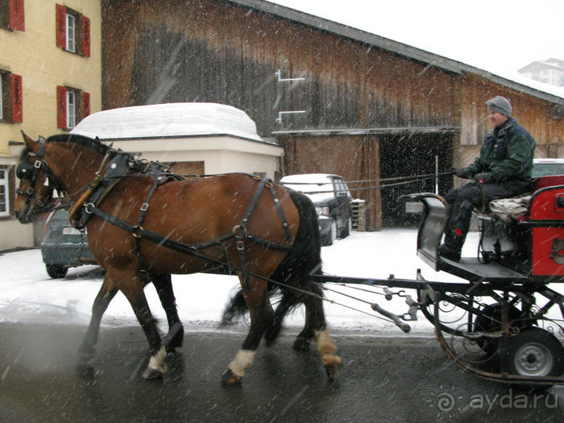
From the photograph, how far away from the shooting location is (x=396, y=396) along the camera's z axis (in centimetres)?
365

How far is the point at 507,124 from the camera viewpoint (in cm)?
391

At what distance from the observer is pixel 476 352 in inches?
176

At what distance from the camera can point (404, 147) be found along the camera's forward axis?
19.4 meters

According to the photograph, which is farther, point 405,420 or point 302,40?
point 302,40

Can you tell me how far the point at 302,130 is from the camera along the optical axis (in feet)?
50.6

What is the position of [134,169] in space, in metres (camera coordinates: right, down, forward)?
(-1.37, -0.39, 4.33)

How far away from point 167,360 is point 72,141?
2.26 m

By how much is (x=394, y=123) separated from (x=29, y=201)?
12461 millimetres

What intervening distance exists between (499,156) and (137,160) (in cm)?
327

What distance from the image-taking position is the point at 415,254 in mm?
10031

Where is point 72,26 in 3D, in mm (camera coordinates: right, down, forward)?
(-7152, -6339, 15859)

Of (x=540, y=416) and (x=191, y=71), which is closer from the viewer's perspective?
(x=540, y=416)

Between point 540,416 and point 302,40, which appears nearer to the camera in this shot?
point 540,416

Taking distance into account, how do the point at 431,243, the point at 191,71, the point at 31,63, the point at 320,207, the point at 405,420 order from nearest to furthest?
the point at 405,420 < the point at 431,243 < the point at 320,207 < the point at 31,63 < the point at 191,71

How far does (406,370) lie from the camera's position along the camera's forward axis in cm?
414

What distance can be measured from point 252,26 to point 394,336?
1344 cm

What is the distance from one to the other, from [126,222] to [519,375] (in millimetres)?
3419

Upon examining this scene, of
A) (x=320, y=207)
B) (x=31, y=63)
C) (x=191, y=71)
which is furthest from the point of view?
(x=191, y=71)

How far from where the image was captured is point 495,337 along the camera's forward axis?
12.5ft

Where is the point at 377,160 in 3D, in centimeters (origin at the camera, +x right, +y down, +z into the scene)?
(316, -168, 1533)

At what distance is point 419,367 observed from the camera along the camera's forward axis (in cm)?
419

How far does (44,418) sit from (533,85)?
16.4 m
